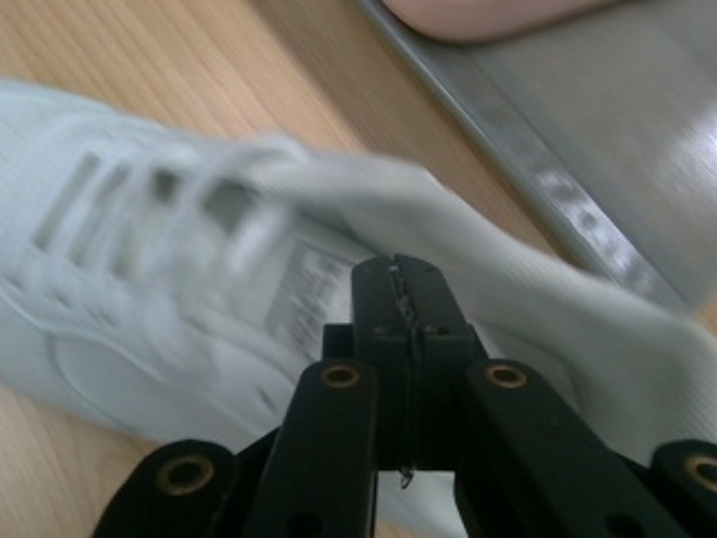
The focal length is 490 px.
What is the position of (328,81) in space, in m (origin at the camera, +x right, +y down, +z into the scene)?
(-0.014, -0.088, 0.229)

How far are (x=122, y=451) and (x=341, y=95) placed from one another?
0.177 metres

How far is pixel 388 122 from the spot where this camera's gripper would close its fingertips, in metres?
0.137

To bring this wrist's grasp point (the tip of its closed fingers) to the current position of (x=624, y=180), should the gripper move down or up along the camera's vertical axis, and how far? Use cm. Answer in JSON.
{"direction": "up", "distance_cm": 4.8}

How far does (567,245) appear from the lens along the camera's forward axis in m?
0.217

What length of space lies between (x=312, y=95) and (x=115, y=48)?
94 millimetres

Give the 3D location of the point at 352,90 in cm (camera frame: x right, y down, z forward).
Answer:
(-0.3, -8.4, 22.9)

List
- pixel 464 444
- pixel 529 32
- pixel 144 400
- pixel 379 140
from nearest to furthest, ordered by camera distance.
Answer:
1. pixel 464 444
2. pixel 144 400
3. pixel 379 140
4. pixel 529 32

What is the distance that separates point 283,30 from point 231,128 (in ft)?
0.192

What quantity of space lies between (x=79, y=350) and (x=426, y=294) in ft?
0.461

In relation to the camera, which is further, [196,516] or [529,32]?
[529,32]

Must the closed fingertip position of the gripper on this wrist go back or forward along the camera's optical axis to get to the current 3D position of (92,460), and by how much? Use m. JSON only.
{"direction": "forward", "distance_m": 0.066}

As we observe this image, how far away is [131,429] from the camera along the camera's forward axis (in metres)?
0.178

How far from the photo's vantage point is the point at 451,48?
235 mm

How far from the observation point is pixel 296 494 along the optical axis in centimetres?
5.1

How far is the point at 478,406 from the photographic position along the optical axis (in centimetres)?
6.7

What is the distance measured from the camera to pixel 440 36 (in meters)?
0.226

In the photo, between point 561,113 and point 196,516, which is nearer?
point 196,516

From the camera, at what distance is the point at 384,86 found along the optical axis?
9.12 inches

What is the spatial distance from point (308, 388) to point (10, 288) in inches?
6.15

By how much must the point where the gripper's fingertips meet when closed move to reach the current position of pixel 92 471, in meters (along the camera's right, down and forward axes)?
(-0.105, 0.069, 0.065)

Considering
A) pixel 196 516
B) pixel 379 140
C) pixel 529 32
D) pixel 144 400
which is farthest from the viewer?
pixel 529 32

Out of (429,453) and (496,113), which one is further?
(496,113)

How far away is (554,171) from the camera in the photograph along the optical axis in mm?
226

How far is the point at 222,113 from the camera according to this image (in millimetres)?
220

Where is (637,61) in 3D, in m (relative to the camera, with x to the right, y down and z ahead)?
(0.142, -0.105, 0.247)

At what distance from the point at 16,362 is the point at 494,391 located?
0.182 meters
